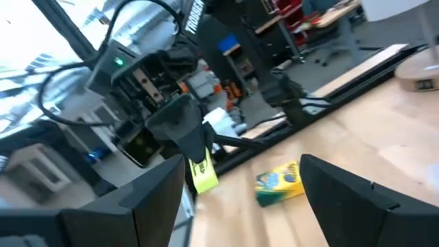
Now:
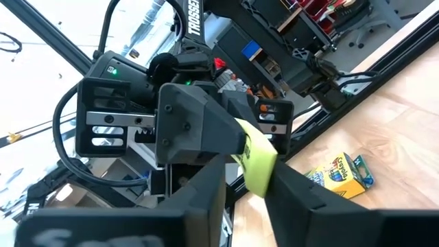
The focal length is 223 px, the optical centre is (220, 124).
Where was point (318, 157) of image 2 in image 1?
[276, 160]
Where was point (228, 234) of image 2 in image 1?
[191, 216]
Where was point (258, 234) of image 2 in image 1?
[218, 217]
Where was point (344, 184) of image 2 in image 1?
[293, 185]
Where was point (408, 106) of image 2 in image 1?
[349, 133]
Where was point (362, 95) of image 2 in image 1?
[318, 116]
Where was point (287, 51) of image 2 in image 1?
[268, 68]
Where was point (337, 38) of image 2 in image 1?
[306, 52]
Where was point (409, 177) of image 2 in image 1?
hidden
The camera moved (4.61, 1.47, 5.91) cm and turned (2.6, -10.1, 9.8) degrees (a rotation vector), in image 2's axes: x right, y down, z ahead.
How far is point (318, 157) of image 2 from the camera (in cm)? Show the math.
In image 1: (276, 160)
Lens distortion: small
Corrected for the turn = (276, 160) rotated by (-2.6, 10.1, -9.8) degrees = (327, 159)
Parallax in x = 327 - 318 = 9 px, too small to triangulate
Estimated depth ~ 45.1 cm
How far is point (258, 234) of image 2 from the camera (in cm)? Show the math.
In image 1: (218, 217)
Lens distortion: small
Corrected for the turn = (218, 217) rotated by (-2.6, 10.1, -9.8) degrees = (275, 227)
Parallax in x = 275 - 258 = 17 px
Pixels from centre = 275 - 220 = 55 px
Depth = (focal length * move right - pixels from centre * move ahead) / parallax = (223 * 4.61 - 55 * 5.91) / 17 = (1028.03 - 325.05) / 17 = 702.98 / 17 = 41.4 cm
